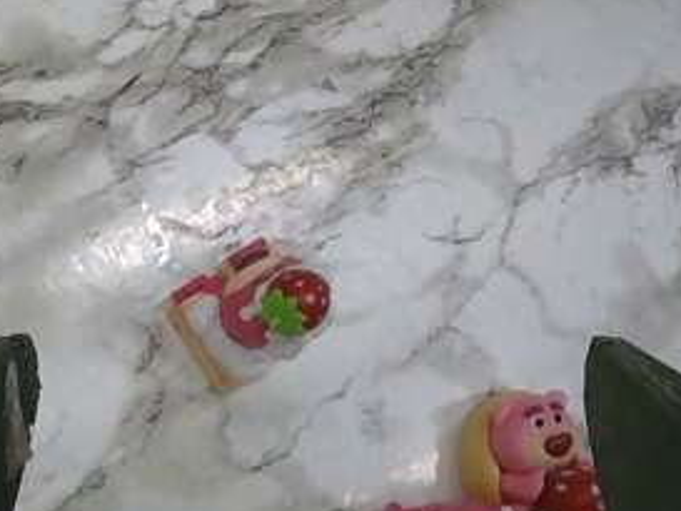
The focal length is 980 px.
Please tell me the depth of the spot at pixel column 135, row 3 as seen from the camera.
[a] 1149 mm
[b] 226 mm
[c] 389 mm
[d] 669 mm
[c] 389 mm
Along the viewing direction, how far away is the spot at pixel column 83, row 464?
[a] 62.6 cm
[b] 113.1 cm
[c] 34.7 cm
[c] 34.7 cm
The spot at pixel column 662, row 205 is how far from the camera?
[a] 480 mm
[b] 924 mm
[a] 480 mm
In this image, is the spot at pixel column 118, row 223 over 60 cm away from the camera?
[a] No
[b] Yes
[a] No
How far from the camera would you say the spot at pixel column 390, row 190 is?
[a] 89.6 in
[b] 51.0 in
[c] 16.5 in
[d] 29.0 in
[c] 16.5 in
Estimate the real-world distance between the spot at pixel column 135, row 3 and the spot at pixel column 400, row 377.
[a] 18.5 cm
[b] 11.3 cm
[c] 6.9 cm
[a] 18.5 cm
